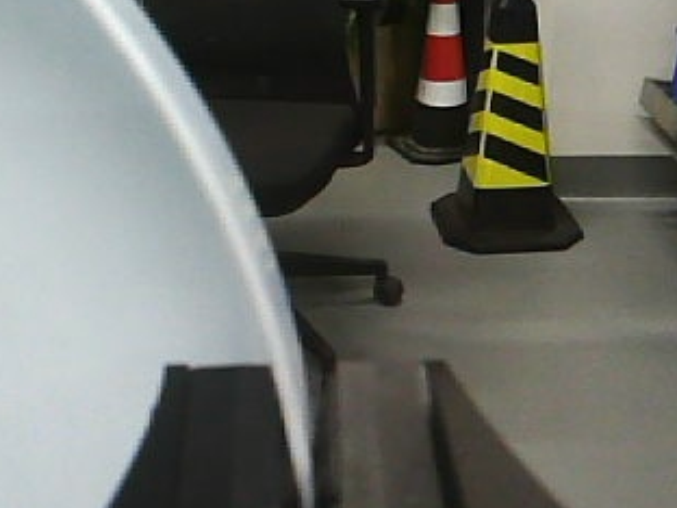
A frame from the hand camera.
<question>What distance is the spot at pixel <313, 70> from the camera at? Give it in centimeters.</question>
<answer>Somewhere near 190.4 centimeters.</answer>
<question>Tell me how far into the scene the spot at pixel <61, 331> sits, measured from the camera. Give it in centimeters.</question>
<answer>I'd say 14.7 centimeters.</answer>
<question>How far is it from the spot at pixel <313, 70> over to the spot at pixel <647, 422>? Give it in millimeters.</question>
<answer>846 millimeters or so.</answer>
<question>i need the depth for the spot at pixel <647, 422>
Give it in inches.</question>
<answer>It's 76.2 inches away.</answer>
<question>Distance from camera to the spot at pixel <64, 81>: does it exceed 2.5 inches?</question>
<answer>yes</answer>
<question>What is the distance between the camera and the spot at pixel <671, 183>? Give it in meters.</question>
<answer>The depth is 2.716 meters.</answer>
